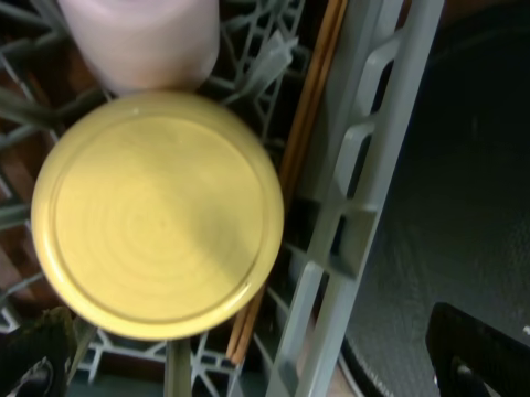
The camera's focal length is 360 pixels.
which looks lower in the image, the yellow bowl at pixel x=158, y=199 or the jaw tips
The jaw tips.
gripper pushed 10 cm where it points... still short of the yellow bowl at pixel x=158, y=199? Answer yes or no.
No.
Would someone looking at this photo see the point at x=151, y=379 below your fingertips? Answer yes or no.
Yes.
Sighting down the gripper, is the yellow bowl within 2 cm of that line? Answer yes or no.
No.
